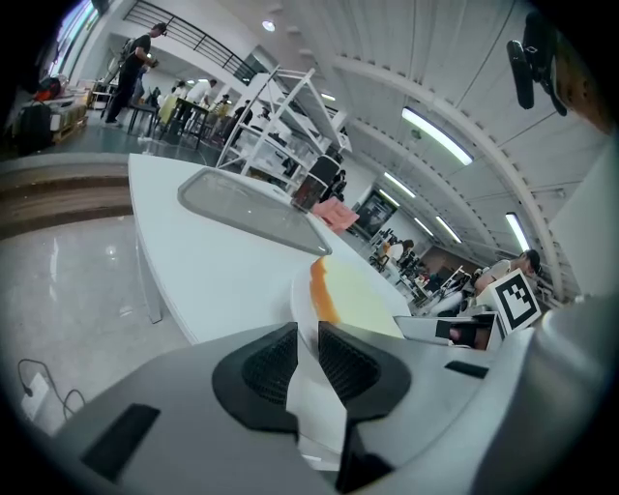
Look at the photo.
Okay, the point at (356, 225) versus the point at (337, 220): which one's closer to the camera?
point at (337, 220)
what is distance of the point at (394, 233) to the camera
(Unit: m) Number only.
4.42
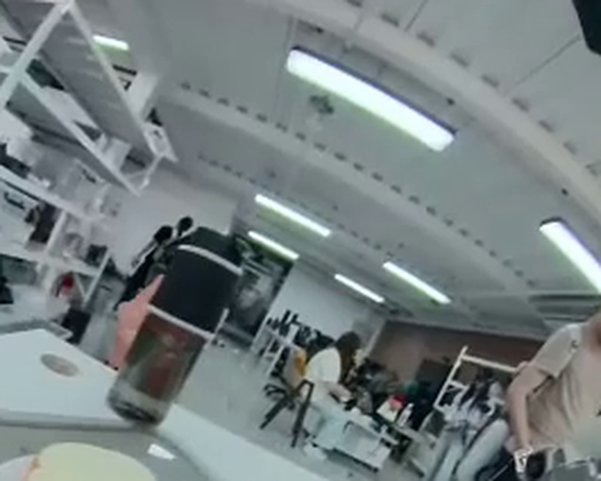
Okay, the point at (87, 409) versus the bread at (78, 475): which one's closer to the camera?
bread at (78, 475)
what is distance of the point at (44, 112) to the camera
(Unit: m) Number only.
1.50
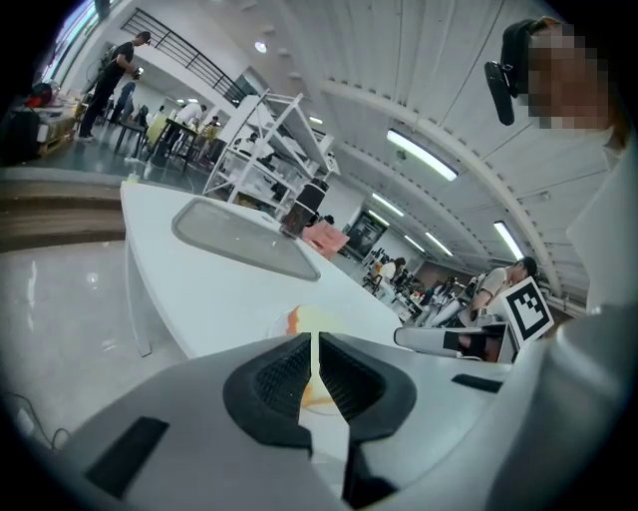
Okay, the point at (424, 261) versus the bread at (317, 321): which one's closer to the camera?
bread at (317, 321)
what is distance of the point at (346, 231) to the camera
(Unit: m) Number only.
4.68
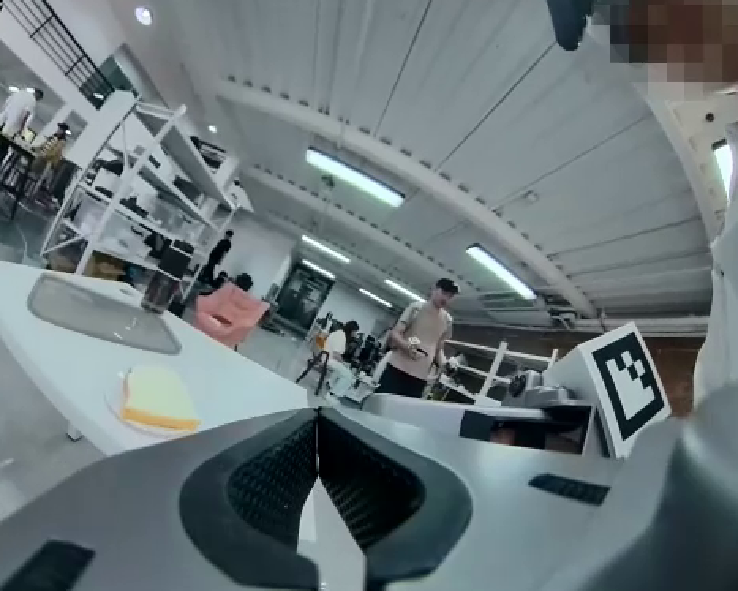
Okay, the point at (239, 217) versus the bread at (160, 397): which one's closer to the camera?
bread at (160, 397)
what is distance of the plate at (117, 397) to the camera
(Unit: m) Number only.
0.21
